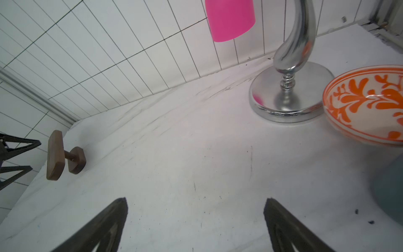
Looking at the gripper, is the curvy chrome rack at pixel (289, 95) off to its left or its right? right
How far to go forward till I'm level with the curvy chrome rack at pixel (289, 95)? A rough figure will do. about 20 centimeters
